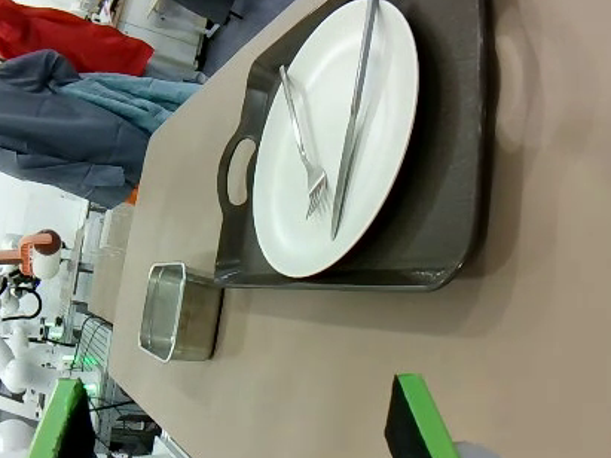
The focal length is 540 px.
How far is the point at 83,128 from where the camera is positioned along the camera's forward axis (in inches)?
66.94

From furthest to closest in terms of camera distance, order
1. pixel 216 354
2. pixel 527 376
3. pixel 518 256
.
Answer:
pixel 216 354 → pixel 518 256 → pixel 527 376

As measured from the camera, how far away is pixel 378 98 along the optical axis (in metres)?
0.42

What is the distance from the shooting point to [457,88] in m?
0.36

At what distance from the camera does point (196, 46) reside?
4305 millimetres

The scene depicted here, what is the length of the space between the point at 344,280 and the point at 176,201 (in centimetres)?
59.8

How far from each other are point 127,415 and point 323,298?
183.4cm

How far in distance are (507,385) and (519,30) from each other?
224 millimetres

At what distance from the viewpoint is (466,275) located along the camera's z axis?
0.33 metres

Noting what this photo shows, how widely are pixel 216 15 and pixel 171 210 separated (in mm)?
3059

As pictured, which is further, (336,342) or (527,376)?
(336,342)

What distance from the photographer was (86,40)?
198.0cm

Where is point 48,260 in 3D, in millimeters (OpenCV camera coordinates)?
(-381, 46, 738)

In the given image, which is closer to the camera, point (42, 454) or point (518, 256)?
point (42, 454)

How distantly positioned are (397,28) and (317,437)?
0.34 meters

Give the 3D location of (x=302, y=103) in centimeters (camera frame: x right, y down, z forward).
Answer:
(-0.2, -12.7, 53.9)

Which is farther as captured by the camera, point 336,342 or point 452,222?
point 336,342

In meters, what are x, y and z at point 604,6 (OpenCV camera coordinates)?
(0.177, -0.129, 0.264)

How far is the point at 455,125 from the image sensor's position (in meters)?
0.36

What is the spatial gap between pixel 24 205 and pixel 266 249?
4422 millimetres

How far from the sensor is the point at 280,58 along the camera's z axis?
0.61m

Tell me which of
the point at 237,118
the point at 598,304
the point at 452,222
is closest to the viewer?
the point at 598,304

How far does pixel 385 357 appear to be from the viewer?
1.228 ft
